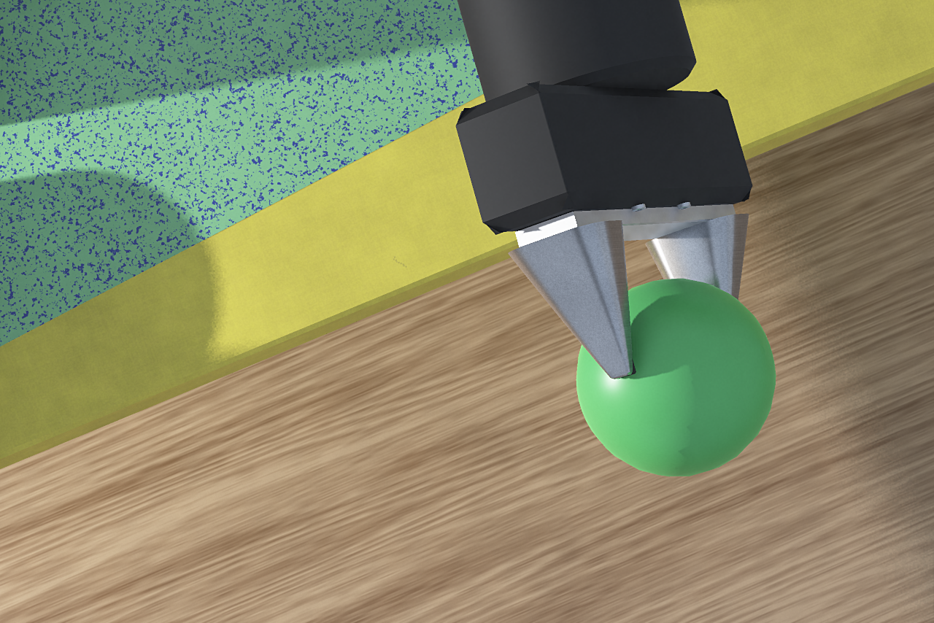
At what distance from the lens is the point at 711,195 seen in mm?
872

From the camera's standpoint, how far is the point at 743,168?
2.935ft

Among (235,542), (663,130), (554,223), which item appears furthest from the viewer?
(235,542)

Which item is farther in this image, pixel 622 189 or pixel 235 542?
pixel 235 542

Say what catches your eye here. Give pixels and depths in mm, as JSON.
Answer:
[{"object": "ball", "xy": [682, 381], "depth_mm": 808}]

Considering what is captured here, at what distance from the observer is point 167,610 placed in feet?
5.725

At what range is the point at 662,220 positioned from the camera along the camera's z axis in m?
0.841

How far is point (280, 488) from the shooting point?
5.779 feet

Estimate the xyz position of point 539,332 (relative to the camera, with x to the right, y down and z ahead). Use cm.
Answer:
(5.2, 1.5, 178.4)

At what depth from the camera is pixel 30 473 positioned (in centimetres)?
176.0

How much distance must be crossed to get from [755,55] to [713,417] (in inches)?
14.60

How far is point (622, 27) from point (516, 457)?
3.184ft

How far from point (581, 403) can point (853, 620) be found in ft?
3.160

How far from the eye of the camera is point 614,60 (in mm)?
816

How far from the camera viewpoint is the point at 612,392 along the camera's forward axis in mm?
817

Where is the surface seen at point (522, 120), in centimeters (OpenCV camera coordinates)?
(1.7, -6.0, 78.6)

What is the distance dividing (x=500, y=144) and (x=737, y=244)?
4.84 inches

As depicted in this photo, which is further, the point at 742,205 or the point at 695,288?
the point at 742,205
